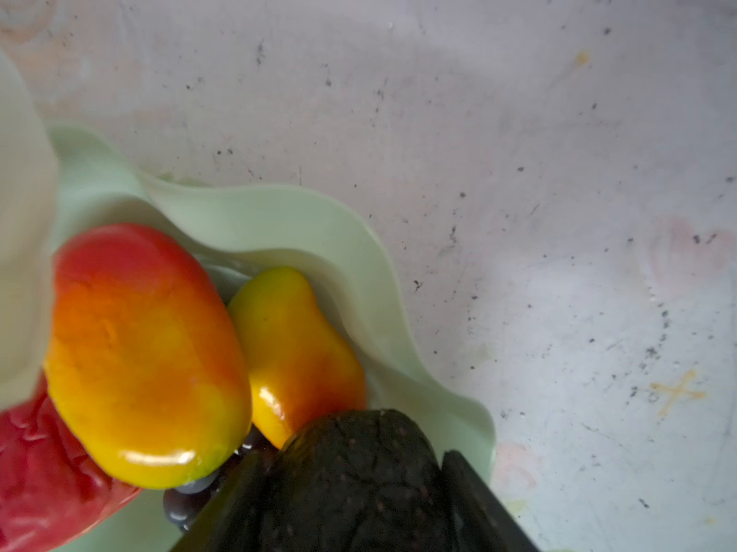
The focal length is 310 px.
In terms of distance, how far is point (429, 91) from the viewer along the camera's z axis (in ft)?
0.40

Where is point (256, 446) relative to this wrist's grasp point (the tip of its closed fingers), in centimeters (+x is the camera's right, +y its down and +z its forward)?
(-3.8, 0.6, 2.3)

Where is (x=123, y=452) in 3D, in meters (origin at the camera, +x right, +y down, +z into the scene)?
(-0.060, 0.041, 0.071)

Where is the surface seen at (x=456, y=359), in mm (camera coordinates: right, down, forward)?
(44, 40, 157)

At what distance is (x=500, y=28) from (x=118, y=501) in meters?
0.21

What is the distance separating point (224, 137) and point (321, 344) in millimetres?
89

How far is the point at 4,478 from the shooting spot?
3.50 inches

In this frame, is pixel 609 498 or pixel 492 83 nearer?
pixel 492 83

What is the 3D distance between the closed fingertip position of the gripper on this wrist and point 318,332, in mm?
44

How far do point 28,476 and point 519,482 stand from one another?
0.23m

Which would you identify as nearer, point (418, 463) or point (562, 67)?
point (418, 463)

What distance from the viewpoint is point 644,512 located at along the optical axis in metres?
0.18

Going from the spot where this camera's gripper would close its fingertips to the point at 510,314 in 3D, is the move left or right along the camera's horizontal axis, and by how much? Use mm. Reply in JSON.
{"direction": "right", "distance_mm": 72}

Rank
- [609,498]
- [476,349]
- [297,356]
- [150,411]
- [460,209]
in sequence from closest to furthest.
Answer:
[150,411] < [297,356] < [460,209] < [476,349] < [609,498]

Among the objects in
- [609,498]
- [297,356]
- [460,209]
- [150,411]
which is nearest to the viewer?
[150,411]

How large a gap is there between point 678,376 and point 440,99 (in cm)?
16.5

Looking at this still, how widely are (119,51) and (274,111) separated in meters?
0.06

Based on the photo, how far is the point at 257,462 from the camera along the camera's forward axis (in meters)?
0.08

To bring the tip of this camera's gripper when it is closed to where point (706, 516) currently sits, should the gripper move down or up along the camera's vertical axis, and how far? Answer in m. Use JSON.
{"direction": "down", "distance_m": 0.074}

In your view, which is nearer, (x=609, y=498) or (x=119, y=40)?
(x=119, y=40)

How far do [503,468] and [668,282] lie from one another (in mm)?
120

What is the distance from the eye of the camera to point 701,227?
0.432 feet

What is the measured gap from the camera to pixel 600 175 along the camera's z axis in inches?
5.01

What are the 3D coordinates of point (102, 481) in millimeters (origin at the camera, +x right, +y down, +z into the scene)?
(-93, 67, 99)

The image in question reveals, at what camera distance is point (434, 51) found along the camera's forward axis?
0.12 meters

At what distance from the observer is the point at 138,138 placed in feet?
0.42

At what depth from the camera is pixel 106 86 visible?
4.87 inches
